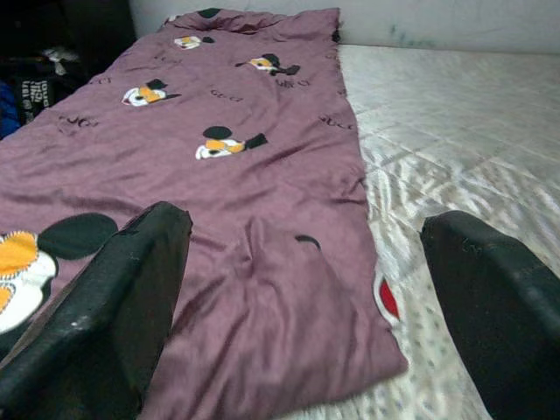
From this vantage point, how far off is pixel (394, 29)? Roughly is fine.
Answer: Approximately 1.27 metres.
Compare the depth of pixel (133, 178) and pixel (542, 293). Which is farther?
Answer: Pixel (133, 178).
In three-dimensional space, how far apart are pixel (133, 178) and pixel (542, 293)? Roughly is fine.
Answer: Approximately 0.57 metres.
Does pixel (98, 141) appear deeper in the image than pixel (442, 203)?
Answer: Yes.
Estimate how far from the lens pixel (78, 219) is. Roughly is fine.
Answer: Approximately 0.49 metres.
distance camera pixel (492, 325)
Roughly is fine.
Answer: Approximately 0.07 metres.
